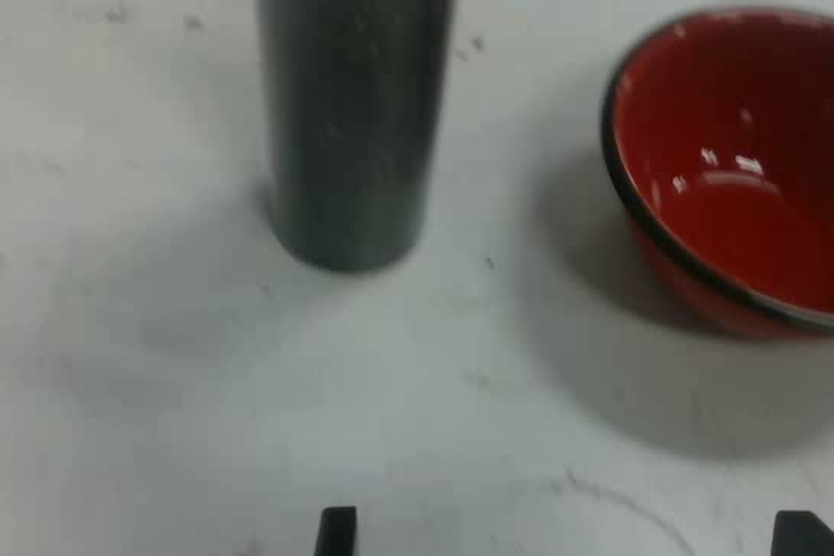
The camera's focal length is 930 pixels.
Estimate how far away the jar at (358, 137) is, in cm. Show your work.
Real span ≈ 5.8 cm
Edges: (269, 137), (435, 137)
Span in pixels = 435 - 269 = 166 px
Depth = focal length × real span / span in pixels = 930 × 5.8 / 166 = 32.5 cm
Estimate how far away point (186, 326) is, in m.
0.353
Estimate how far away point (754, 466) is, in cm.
34.5
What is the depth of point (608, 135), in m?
0.334
